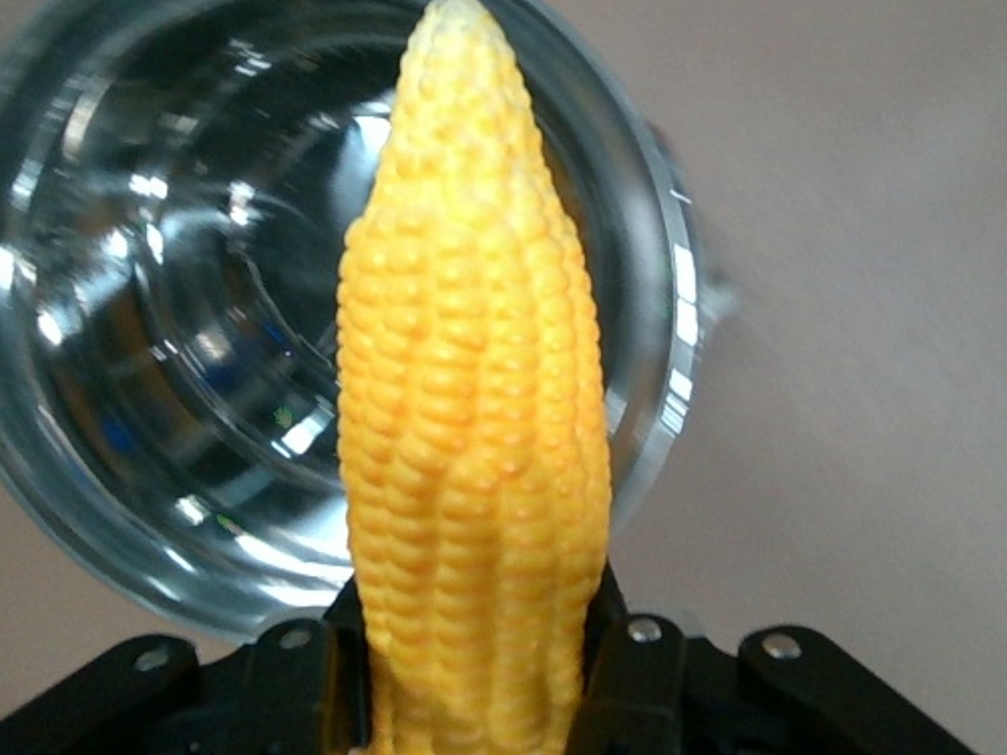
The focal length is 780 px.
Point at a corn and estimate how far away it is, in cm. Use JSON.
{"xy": [471, 388], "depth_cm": 11.1}
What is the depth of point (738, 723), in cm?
10.3
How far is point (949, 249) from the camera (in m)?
0.365
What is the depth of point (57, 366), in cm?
27.3
